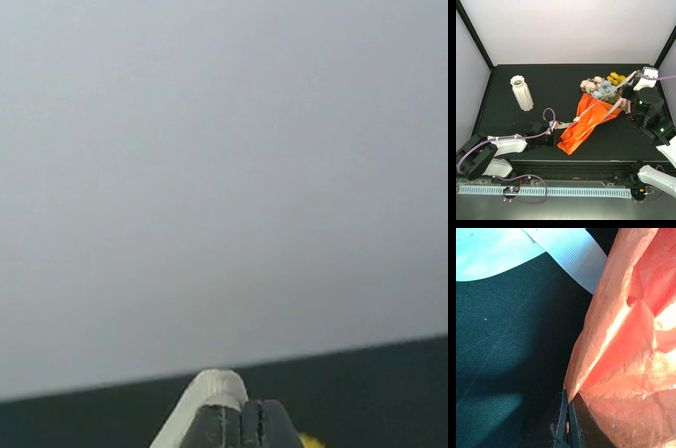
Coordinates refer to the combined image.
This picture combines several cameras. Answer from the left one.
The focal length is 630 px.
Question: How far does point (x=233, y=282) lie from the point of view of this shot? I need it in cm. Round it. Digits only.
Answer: 68

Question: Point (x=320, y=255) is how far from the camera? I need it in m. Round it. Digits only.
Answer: 0.68

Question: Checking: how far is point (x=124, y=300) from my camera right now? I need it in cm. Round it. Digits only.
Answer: 68

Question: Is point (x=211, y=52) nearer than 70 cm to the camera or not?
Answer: Yes.

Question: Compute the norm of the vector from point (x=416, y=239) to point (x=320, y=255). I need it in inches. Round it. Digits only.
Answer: 4

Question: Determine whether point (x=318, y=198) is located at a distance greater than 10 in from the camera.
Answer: Yes.

